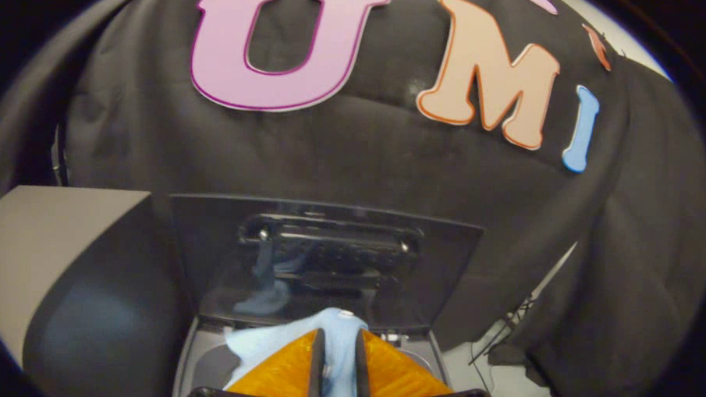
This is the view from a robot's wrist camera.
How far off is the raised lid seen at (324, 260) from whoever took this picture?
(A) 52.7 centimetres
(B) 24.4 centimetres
B

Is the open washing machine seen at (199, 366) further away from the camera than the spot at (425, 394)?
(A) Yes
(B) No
A

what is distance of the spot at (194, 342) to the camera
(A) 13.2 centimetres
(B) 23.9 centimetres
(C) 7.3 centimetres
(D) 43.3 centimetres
B

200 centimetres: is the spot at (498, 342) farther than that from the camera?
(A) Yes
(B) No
B

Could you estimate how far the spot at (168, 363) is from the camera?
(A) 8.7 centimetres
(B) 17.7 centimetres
B

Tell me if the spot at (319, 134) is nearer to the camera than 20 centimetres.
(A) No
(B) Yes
A

